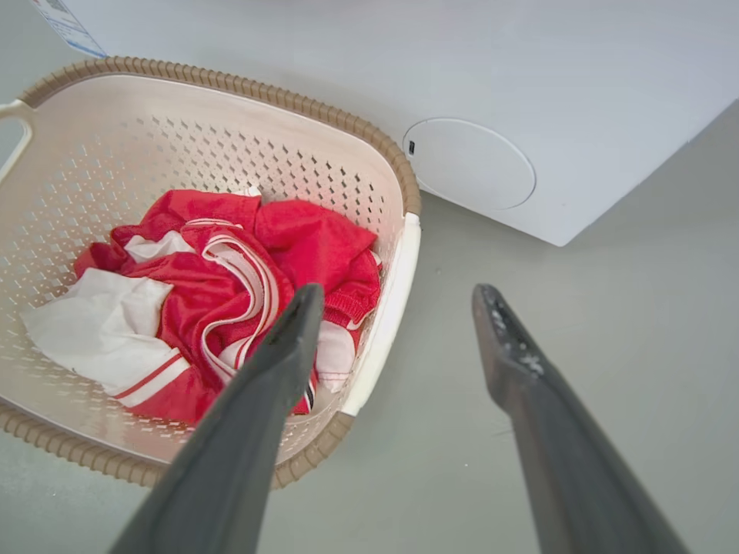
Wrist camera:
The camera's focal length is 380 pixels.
> The spot at (187, 275) to the spot at (423, 398), how far, in m?
Measured in 3D, the distance from the spot at (187, 275) to the spot at (423, 398) is 0.236 m.
> what depth is the spot at (697, 203) at
I need it in m.
Seen from the camera, the spot at (697, 203) lies at a depth of 0.423 m.
> How far is the spot at (680, 348) from where the picture was taken, in m?
The depth at the spot at (680, 348) is 0.368 m.
> Along the viewing direction, how far away is the spot at (208, 472), in m?
The camera sees the spot at (208, 472) at a depth of 0.064 m.
> Check which of the spot at (445, 122) and the spot at (696, 312) is farther from the camera.
Given the spot at (445, 122) and the spot at (696, 312), the farther one from the lens is the spot at (696, 312).
